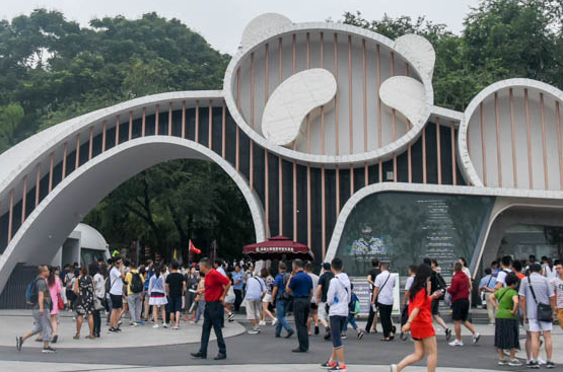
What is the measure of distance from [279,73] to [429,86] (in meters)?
5.12

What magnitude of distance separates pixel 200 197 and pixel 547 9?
58.5ft

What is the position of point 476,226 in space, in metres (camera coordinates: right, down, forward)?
(5.39, 1.11, 22.89)

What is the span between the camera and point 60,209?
28.4 metres

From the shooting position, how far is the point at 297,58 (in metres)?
27.6

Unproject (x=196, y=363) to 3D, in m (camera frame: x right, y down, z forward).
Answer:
(-1.27, 2.62, 12.33)

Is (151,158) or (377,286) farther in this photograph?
(151,158)

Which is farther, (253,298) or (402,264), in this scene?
(402,264)

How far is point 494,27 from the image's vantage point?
38016 millimetres

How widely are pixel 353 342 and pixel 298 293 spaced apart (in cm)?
281

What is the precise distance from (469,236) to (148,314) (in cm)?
906

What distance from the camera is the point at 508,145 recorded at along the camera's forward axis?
2591cm

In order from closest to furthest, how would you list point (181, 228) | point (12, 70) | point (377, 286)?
point (377, 286), point (181, 228), point (12, 70)

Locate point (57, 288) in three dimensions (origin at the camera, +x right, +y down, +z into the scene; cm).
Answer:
(-412, 187, 1511)

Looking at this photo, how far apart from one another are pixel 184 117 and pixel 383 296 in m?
13.2

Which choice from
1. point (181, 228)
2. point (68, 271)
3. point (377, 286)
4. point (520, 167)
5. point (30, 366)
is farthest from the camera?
point (181, 228)

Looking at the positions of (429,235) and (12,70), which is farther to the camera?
(12,70)

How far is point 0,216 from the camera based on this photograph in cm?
2702

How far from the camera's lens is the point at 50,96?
5049 cm

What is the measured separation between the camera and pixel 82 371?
11.3 meters

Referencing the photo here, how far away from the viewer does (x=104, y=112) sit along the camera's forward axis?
27.1 metres

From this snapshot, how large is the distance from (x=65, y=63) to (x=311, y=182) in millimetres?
32693

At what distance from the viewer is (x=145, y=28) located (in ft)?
181
